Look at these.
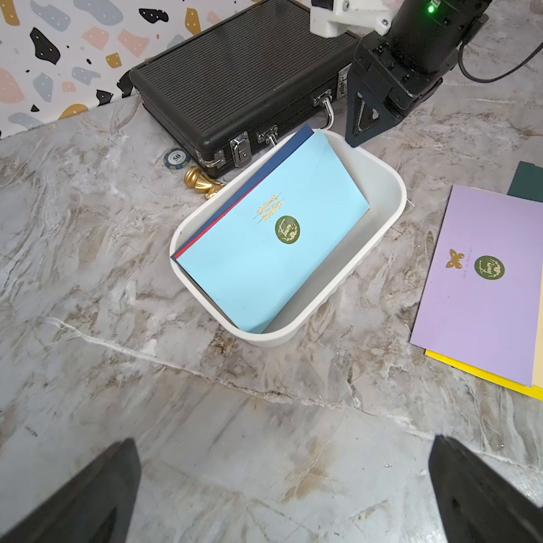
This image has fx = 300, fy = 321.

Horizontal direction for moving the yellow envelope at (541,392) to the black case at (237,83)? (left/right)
left
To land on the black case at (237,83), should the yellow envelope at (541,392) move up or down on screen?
up
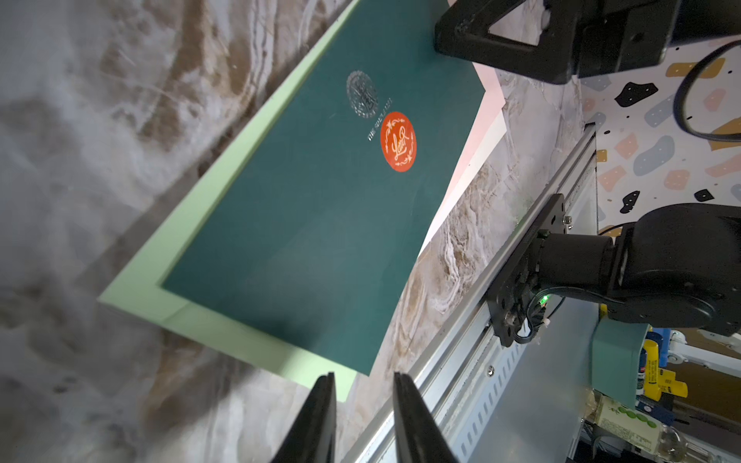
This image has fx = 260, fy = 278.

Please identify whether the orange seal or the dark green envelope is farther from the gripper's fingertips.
orange seal
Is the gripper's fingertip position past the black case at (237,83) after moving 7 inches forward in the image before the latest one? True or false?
False
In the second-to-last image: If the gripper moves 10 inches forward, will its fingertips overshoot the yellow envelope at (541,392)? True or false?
True
